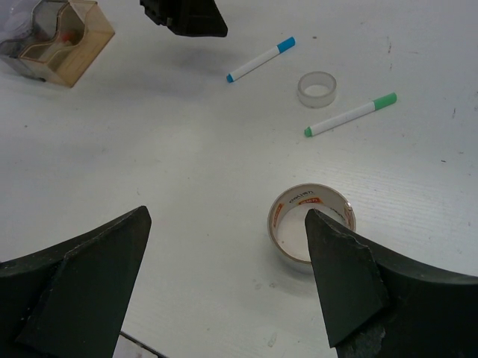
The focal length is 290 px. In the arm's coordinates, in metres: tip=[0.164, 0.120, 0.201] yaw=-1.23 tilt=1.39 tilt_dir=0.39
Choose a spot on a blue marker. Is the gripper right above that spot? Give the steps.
Blue marker: at (289, 42)
Spot straight below the gripper: (277, 280)
Error right in the image ≈ 0.042 m
Error up in the image ≈ 0.351 m
Image right, in the arm's axes = (cos(yaw), sin(yaw)) = (cos(-1.23), sin(-1.23)) = (0.334, -0.942)
Image up, in the arm's axes = (-sin(yaw), cos(yaw)) = (0.942, 0.334)
Move = error right * image right + error up * image up = 0.042 * (0.334, -0.942) + 0.351 * (0.942, 0.334) = (0.345, 0.078) m
Target = tip + move = (0.164, 0.120) + (0.345, 0.078) = (0.509, 0.198) m
Distance to move = sqrt(0.345^2 + 0.078^2) = 0.354 m
Lined up (within 0.02 m)? 0.354 >= 0.02, so no
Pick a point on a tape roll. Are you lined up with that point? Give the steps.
Tape roll: at (317, 197)
Spot straight below the gripper: (277, 280)
Error right in the image ≈ 0.052 m
Error up in the image ≈ 0.082 m
Image right, in the arm's axes = (cos(yaw), sin(yaw)) = (cos(-1.23), sin(-1.23)) = (0.334, -0.942)
Image up, in the arm's axes = (-sin(yaw), cos(yaw)) = (0.942, 0.334)
Move = error right * image right + error up * image up = 0.052 * (0.334, -0.942) + 0.082 * (0.942, 0.334) = (0.095, -0.022) m
Target = tip + move = (0.164, 0.120) + (0.095, -0.022) = (0.259, 0.098) m
Distance to move = sqrt(0.095^2 + (-0.022)^2) = 0.098 m
Lined up (within 0.02 m)? 0.098 >= 0.02, so no
